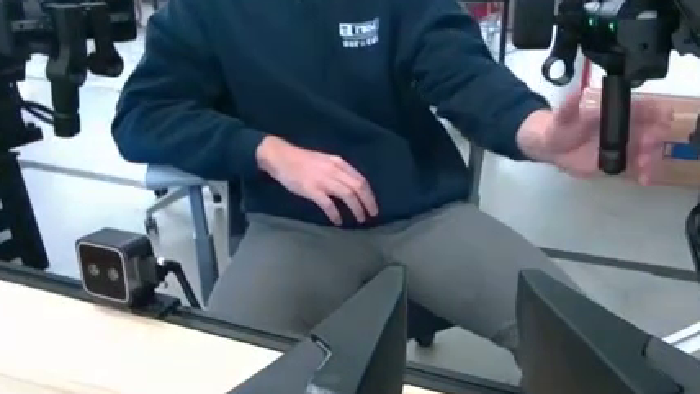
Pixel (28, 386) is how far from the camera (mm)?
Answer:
322
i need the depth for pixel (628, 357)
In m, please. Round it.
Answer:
0.06
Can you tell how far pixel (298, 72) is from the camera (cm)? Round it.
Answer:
65
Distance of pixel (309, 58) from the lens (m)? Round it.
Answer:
0.64
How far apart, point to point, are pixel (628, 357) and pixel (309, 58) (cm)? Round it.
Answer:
61
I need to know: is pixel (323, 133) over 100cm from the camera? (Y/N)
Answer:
N
